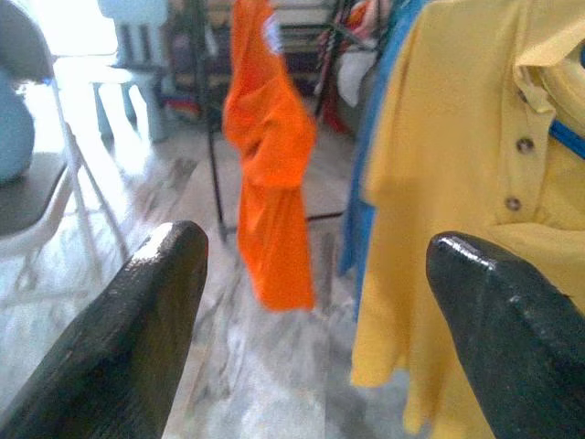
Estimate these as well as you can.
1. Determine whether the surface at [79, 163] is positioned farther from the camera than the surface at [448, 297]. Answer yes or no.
yes
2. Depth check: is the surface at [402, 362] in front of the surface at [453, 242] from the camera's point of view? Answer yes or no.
no
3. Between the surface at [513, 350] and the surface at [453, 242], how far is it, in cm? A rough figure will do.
3 centimeters
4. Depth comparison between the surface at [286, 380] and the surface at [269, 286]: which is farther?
the surface at [286, 380]
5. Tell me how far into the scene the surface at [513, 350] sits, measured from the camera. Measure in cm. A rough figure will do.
6 centimeters
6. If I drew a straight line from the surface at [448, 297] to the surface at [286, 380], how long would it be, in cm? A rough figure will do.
88 centimeters
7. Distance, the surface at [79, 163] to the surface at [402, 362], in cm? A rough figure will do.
81 centimeters
